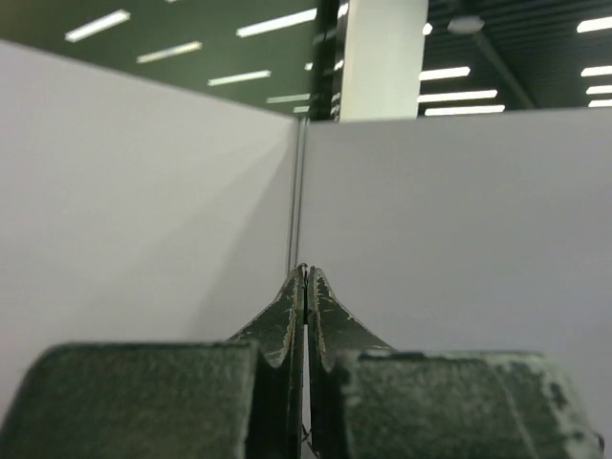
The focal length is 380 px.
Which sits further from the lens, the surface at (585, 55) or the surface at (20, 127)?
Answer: The surface at (585, 55) is more distant.
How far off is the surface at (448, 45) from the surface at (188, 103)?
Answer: 129.9 inches or so.
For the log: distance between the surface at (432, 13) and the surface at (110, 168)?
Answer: The distance is about 122.7 inches.
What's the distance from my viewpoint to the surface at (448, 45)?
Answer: Close to 134.5 inches.
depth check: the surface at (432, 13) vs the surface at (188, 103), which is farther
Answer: The surface at (432, 13) is the farther one.
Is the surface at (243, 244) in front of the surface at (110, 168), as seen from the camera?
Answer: Nope
